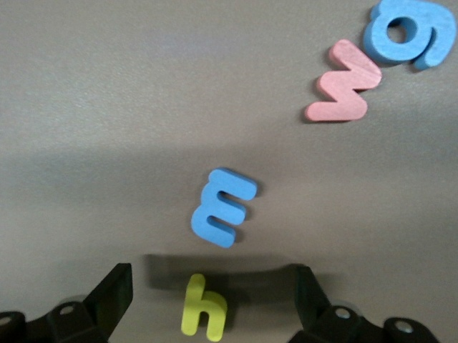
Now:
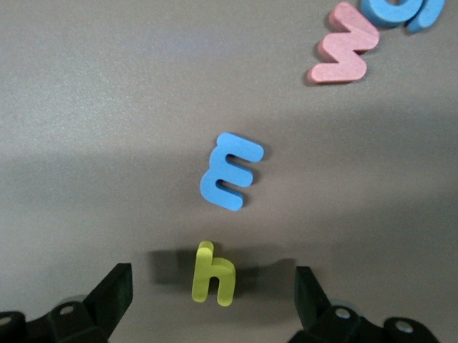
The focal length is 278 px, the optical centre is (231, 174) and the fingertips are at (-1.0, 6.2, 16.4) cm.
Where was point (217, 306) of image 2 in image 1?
[207, 340]
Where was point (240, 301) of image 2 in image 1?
[232, 332]
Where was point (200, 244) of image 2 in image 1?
[191, 276]
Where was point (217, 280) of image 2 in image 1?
[207, 315]
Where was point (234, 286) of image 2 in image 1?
[224, 322]
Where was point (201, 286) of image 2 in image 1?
[191, 320]
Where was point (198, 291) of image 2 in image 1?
[187, 325]
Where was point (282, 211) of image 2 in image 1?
[276, 245]
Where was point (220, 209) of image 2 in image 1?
[211, 244]
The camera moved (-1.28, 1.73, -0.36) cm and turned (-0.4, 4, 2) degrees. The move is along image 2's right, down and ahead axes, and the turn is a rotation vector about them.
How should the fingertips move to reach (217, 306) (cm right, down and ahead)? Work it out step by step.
In image 1: (207, 340)
Lens distortion: small
Without the rotation = (207, 340) rotated by (0.4, -4, -2) degrees = (193, 340)
Shift in y = 340 - 306 = 34 px
Pixels from centre = 340 - 174 = 166 px
Depth = (focal length · move down - pixels from centre · move ahead) / shift = (278 · 1.73 - 166 · (-0.36)) / 34 = (480.94 - (-59.76)) / 34 = 540.7 / 34 = 15.9 cm
Right of the camera = (x - centre x) · depth / focal length = (217 - 231) · 15.9 / 278 = -0.8 cm
Down from the camera = (y - centre y) · depth / focal length = (306 - 174) · 15.9 / 278 = 7.5 cm
From the fingertips = (right, down, depth) - fingertips = (-0.8, 7.5, 15.9) - (-1.0, 6.2, 16.4) = (0.2, 1.3, -0.5) cm
Would the fingertips close on that exact spot? maybe
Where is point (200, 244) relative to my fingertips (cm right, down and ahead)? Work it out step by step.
In image 1: (191, 276)
Lens distortion: small
Without the rotation = (191, 276) rotated by (0.4, -4, -2) degrees = (175, 277)
Shift in y = 277 - 244 = 33 px
Pixels from centre = 277 - 174 = 103 px
Depth = (focal length · move down - pixels from centre · move ahead) / shift = (278 · 1.73 - 103 · (-0.36)) / 33 = (480.94 - (-37.08)) / 33 = 518.02 / 33 = 15.7 cm
Right of the camera = (x - centre x) · depth / focal length = (200 - 231) · 15.7 / 278 = -1.8 cm
Down from the camera = (y - centre y) · depth / focal length = (244 - 174) · 15.7 / 278 = 4.0 cm
From the fingertips = (right, down, depth) - fingertips = (-1.8, 4.0, 15.7) - (-1.0, 6.2, 16.4) = (-0.8, -2.2, -0.7) cm
Would the fingertips close on that exact spot? no
